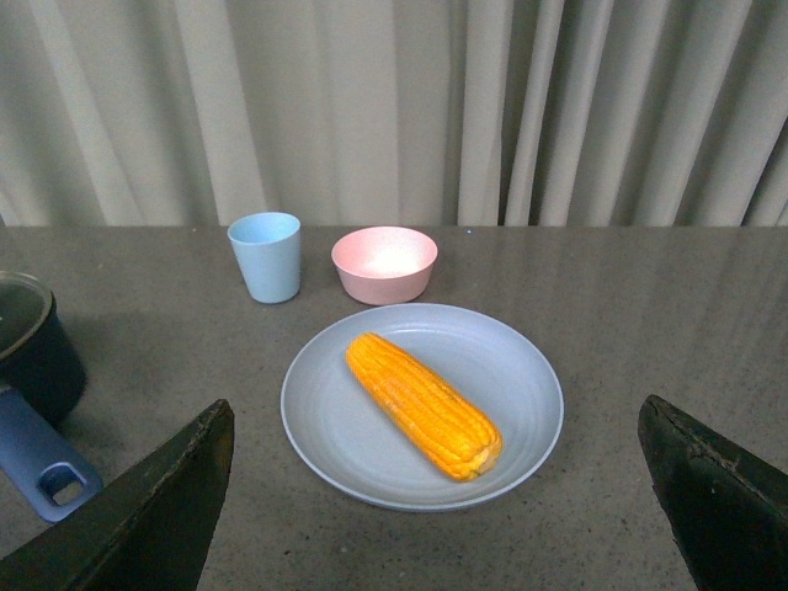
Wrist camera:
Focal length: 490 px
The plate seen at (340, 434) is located 11.7 inches from the end effector's fingertips.
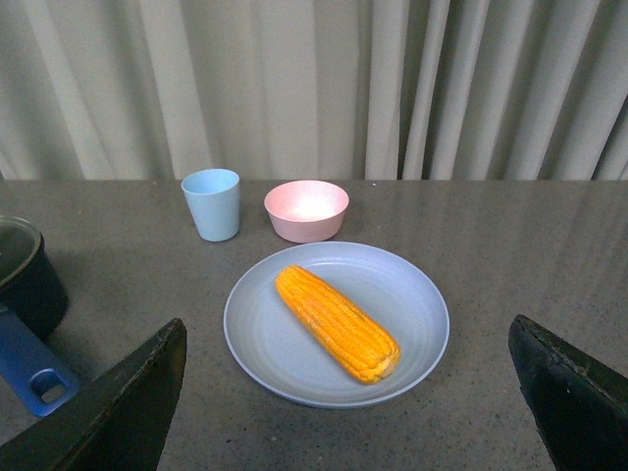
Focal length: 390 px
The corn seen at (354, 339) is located 9.7 inches from the end effector's fingertips.
